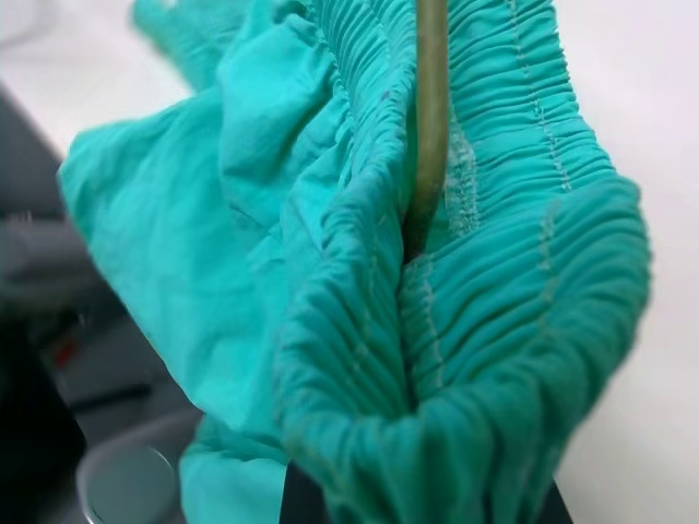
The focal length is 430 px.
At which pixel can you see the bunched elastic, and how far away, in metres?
(437, 360), 0.082 metres

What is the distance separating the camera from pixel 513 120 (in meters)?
0.107

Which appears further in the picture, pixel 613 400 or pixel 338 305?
pixel 613 400

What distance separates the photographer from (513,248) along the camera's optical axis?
0.086m

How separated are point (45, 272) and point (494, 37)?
41.2 cm

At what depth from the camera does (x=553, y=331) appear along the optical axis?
2.87 inches

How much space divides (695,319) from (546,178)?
6.73 inches

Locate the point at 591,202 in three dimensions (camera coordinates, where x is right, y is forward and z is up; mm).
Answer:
(49, 85, 12)

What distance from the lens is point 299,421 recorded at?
0.208 feet

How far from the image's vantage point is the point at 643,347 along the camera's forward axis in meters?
0.205

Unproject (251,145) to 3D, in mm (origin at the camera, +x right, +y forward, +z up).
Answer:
(-32, 152, 41)

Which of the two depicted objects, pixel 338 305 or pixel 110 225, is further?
pixel 110 225

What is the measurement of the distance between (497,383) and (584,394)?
14 millimetres

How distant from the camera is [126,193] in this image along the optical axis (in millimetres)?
178

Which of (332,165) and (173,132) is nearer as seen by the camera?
(332,165)

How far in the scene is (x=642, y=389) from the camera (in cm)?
20.1

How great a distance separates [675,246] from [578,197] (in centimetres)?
17.6

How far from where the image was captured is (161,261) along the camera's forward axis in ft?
0.542
